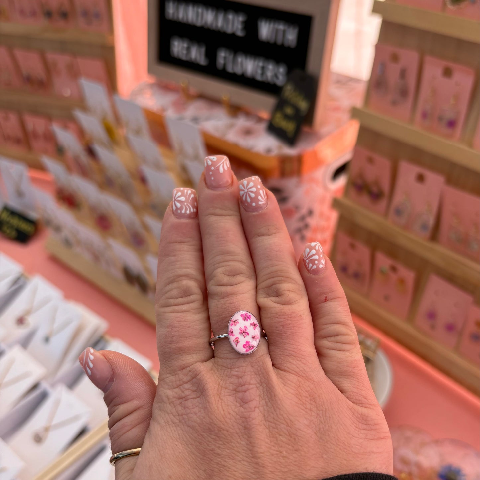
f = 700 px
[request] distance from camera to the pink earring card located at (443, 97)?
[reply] approximately 797 mm
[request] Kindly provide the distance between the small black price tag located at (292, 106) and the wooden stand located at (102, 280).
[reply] approximately 395 mm
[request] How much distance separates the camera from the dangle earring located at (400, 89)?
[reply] approximately 830 mm
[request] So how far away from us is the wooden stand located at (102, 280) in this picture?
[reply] approximately 1082 mm
